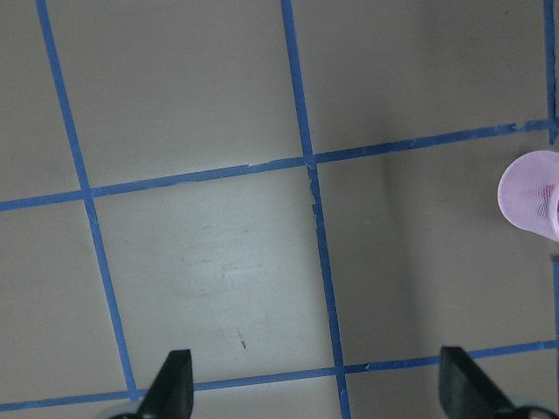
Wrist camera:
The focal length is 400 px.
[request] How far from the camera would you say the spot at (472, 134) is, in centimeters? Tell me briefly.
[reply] 40.4cm from the camera.
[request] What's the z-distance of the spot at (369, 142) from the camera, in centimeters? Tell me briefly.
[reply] 41.1cm from the camera.
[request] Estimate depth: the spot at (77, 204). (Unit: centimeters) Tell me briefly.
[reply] It's about 43.7cm away.
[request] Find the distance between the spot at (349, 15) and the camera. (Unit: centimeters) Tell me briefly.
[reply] The spot at (349, 15) sits about 39.1cm away.
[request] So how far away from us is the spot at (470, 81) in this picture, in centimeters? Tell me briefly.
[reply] It's 39.6cm away.
